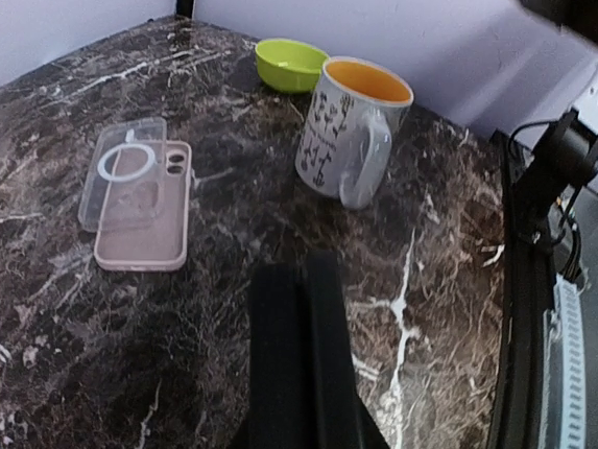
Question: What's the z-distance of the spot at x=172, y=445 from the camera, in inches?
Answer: 7.2

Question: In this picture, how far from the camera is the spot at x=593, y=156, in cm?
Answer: 32.5

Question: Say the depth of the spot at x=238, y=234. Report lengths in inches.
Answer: 12.0

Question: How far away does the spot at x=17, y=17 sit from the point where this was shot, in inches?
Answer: 13.9

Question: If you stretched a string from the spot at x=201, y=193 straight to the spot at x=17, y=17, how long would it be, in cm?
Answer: 43.0

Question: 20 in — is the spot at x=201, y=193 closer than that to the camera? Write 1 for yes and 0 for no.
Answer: 1

